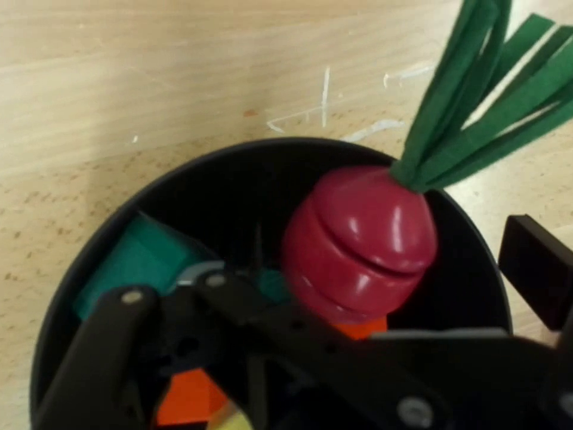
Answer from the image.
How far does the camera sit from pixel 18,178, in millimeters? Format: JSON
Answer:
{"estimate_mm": 190}
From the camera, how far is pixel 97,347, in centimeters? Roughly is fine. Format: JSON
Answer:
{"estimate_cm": 9}
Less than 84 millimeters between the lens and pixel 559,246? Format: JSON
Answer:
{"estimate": false}
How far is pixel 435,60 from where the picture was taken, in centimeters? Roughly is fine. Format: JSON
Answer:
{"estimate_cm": 22}
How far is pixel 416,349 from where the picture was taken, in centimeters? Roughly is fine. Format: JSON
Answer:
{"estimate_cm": 9}
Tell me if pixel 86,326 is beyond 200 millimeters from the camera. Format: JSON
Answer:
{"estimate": false}
